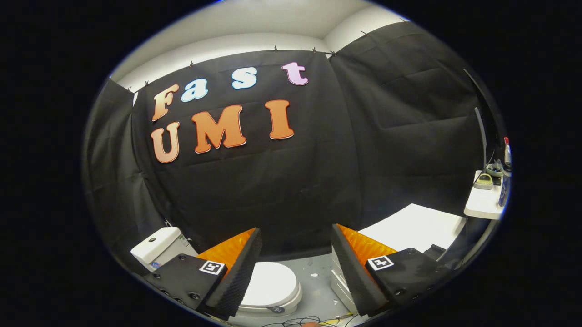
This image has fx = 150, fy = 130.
the depth at the spot at [333, 150], in centimetres? Answer: 116.4 cm.
the depth at the spot at [328, 190], in centimetres? Answer: 117.2 cm.
the depth at the spot at [330, 185], in centimetres? Answer: 117.3 cm.
the depth at the spot at [301, 280], in centimetres? Answer: 83.8 cm.
the depth at the spot at [372, 164], in centimetres? Answer: 110.8 cm.
the depth at the spot at [303, 280], in centimetres? Answer: 83.7 cm.
